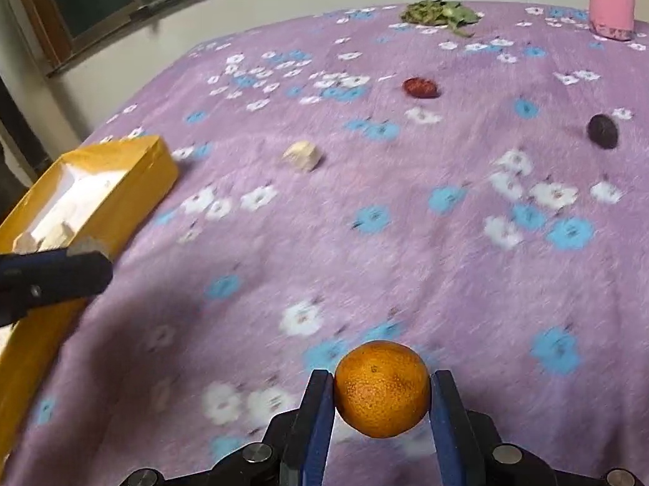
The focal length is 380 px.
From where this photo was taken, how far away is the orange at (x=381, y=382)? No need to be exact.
11cm
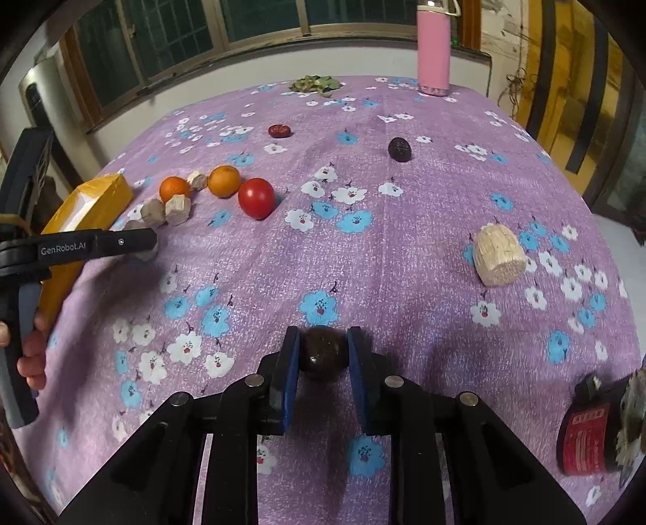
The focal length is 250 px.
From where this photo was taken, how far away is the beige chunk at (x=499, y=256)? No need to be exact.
11cm
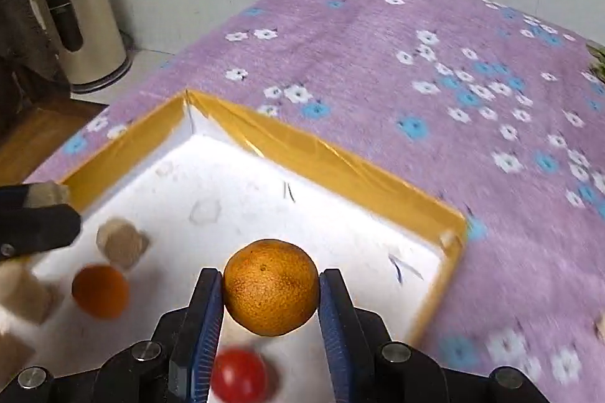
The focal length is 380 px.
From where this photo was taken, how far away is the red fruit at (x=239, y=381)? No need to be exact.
16cm
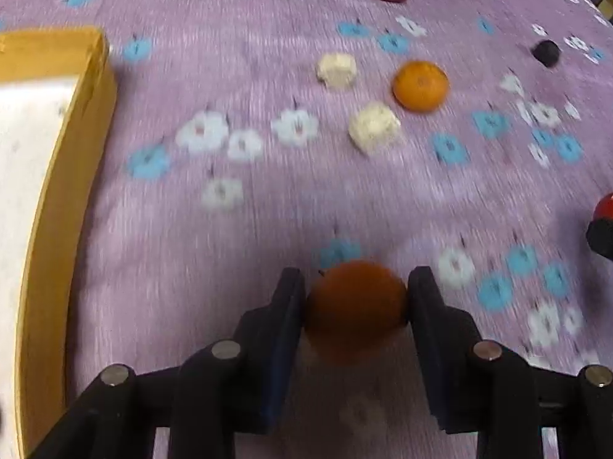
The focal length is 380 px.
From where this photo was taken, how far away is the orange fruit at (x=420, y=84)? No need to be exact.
20cm
